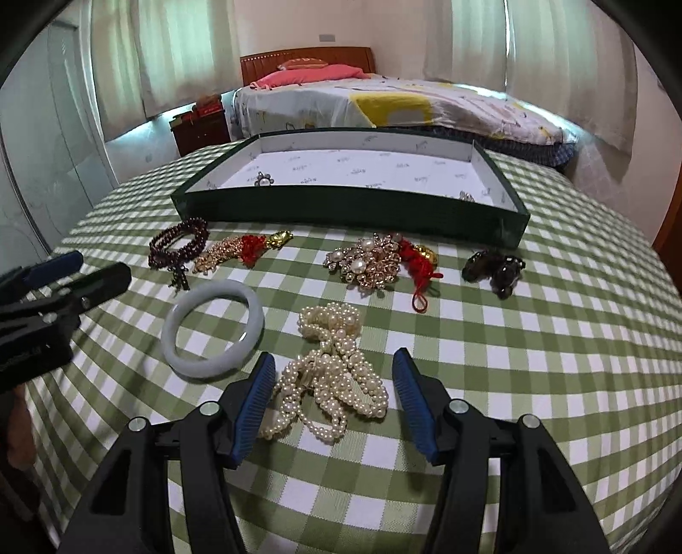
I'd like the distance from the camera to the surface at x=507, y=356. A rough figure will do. The camera is 12cm from the surface at x=507, y=356.
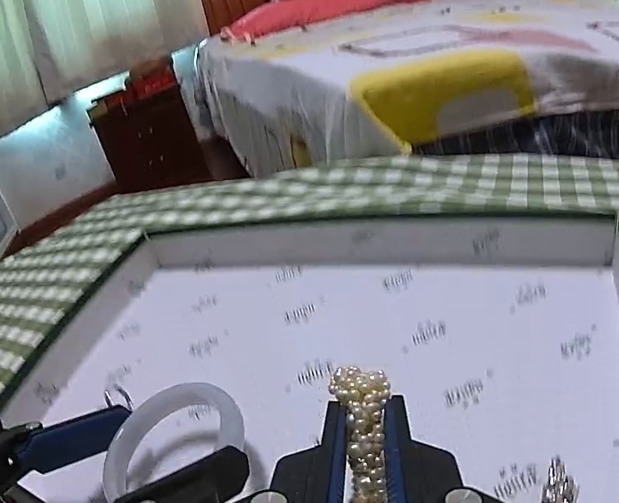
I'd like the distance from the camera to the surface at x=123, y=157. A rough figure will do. The camera is 205cm from the surface at x=123, y=157.
